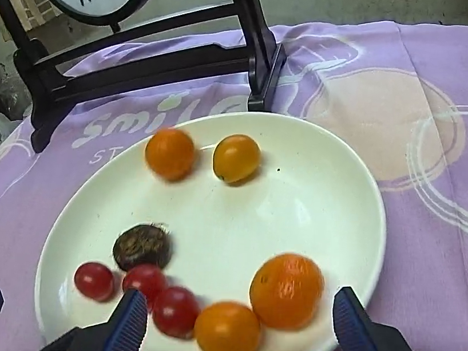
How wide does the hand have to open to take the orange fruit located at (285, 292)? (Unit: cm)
3.8cm.
